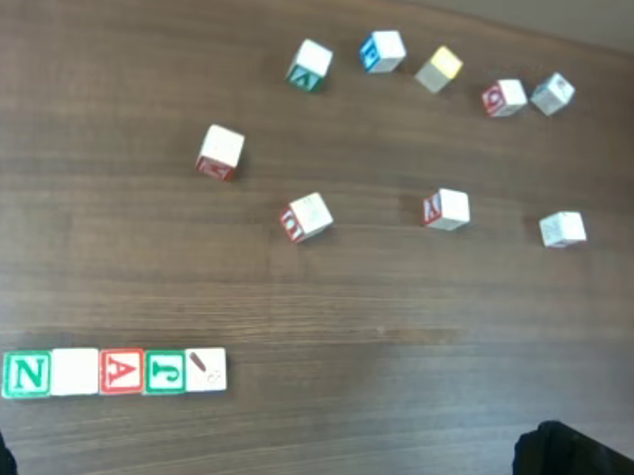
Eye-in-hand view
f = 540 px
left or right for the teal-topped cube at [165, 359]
Left, I think.
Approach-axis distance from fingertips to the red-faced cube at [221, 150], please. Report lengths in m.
About 0.365 m.
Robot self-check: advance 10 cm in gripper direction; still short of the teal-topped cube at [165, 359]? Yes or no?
yes
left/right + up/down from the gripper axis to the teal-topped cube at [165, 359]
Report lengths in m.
Move the gripper 0.076 m to the left and 0.161 m down.
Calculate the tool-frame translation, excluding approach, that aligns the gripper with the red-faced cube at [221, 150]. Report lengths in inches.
The alignment correction needed for the red-faced cube at [221, 150] in the gripper's frame is 1.6 in to the left and 1.7 in down.
